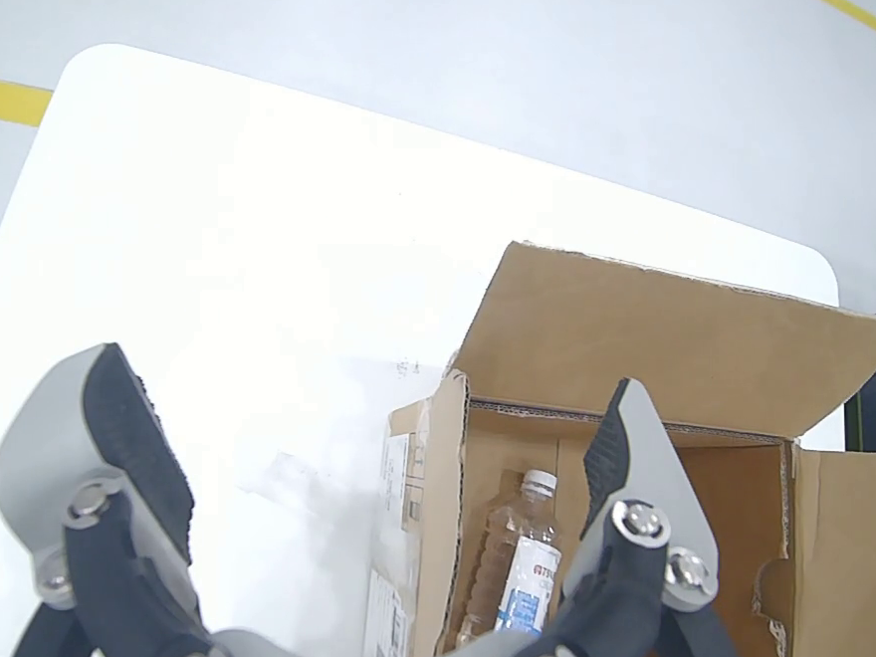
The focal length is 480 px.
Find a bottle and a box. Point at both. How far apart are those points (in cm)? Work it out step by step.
Bottle: at (510, 594), depth ≈ 39.9 cm
Box: at (846, 557), depth ≈ 33.9 cm
Offset across the image ≈ 25.2 cm
Depth offset = 39.9 - 33.9 = 6.0 cm
Total distance = sqrt(offset across the image^2 + depth offset^2) = sqrt(25.2^2 + 6.0^2) = 25.9 cm
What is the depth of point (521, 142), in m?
1.326
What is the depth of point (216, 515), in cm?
42.6
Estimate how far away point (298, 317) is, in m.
0.473
